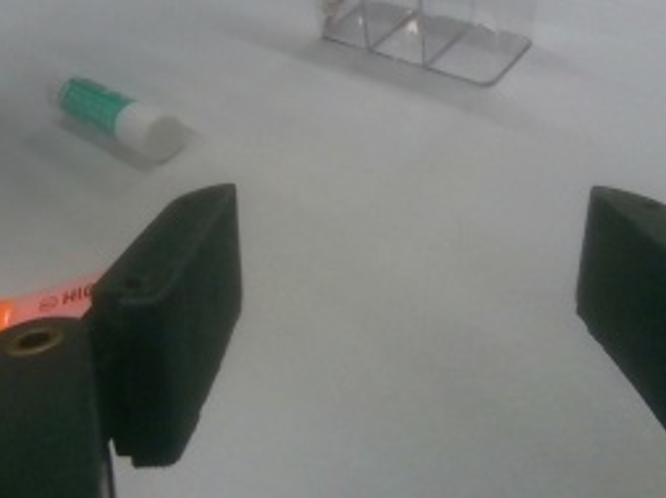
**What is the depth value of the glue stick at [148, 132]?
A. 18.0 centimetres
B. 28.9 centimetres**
B

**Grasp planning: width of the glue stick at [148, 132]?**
2.3 centimetres

